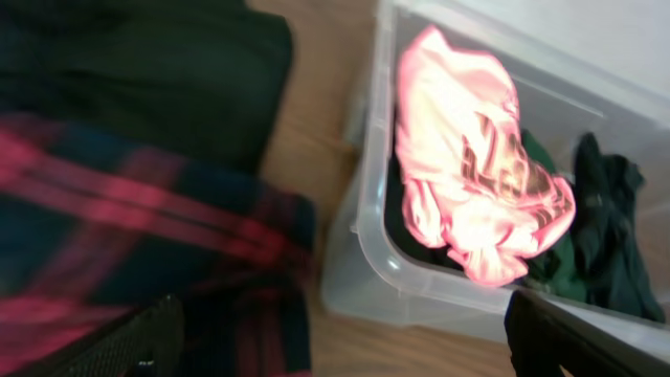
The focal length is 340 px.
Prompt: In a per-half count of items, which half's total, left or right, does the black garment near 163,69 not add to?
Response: Right.

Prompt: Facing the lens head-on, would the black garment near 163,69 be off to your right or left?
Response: Right.

